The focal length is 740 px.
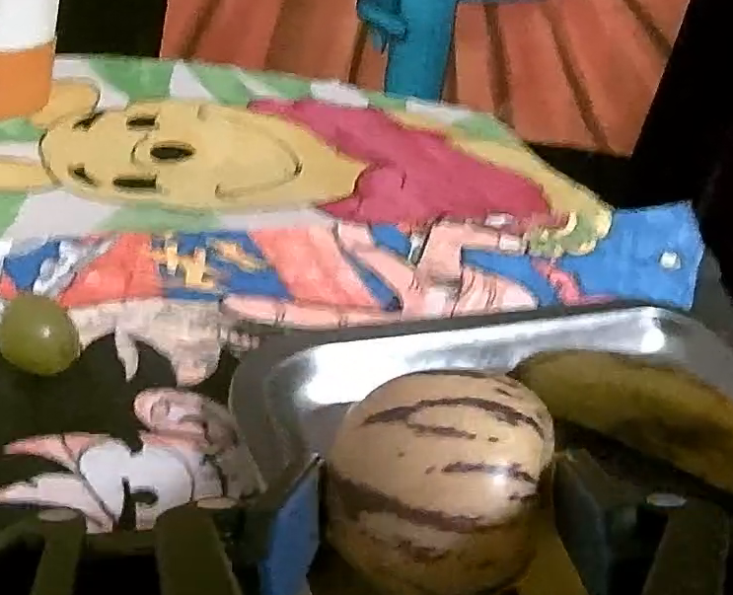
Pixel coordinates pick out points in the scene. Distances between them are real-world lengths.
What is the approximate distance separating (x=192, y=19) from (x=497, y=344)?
21.92 inches

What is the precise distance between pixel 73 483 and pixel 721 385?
0.785 ft

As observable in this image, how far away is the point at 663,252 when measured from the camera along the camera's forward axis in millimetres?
335

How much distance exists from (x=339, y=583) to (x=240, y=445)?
2.24 inches

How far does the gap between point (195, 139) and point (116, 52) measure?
0.355 meters

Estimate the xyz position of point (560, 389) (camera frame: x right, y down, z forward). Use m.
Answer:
(0.062, 0.030, 0.230)

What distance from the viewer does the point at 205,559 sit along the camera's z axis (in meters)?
0.087

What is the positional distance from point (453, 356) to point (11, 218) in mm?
194

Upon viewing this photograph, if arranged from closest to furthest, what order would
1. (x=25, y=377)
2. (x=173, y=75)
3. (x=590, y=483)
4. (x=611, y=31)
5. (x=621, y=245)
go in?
(x=590, y=483), (x=25, y=377), (x=621, y=245), (x=173, y=75), (x=611, y=31)

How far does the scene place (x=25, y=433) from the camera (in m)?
0.190

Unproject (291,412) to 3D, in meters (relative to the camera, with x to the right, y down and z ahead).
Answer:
(-0.023, 0.034, 0.216)

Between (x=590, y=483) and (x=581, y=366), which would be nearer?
(x=590, y=483)

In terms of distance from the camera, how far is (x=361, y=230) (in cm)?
30.0

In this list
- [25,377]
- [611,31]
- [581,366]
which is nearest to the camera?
[25,377]

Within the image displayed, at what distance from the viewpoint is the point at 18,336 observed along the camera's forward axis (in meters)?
0.204

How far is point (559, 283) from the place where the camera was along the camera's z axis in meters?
0.305

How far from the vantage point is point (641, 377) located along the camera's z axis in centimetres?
22.6

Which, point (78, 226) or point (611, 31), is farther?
point (611, 31)

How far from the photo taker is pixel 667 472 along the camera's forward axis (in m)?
0.227

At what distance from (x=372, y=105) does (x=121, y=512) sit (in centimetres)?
39.6

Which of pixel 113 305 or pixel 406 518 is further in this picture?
pixel 113 305

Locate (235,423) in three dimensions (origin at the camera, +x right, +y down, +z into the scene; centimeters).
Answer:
(-3.8, 3.6, 20.5)

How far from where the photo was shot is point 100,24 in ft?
2.143
